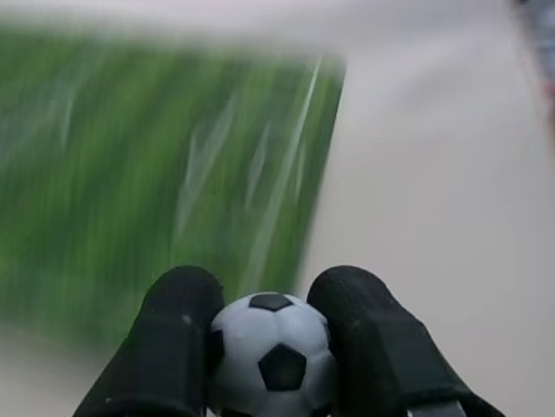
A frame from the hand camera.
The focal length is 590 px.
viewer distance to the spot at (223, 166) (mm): 235
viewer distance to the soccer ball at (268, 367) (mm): 78
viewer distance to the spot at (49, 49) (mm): 308
